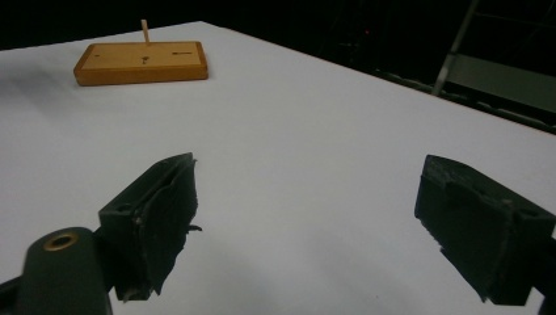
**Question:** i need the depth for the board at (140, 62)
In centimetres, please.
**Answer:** 40.0 centimetres

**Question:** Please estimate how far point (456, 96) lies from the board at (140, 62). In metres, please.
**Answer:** 1.819 metres

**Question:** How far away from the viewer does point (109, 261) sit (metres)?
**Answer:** 0.065 metres

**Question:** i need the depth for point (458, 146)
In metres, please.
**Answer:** 0.322 metres

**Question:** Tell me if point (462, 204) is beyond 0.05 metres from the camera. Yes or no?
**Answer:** Yes

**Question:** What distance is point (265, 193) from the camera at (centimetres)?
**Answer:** 24.2 centimetres

